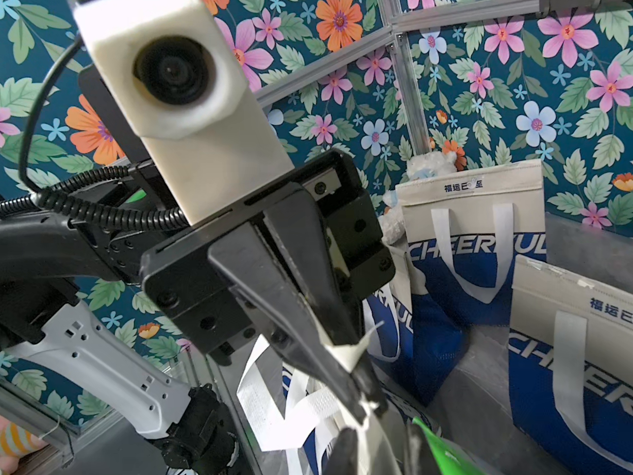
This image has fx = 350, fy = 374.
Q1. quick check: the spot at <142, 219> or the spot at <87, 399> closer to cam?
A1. the spot at <142, 219>

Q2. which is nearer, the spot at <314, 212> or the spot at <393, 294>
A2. the spot at <314, 212>

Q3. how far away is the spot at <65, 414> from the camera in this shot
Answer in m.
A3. 0.789 m

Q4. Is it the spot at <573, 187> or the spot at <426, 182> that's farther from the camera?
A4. the spot at <573, 187>

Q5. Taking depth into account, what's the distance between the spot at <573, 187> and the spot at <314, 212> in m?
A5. 0.716 m

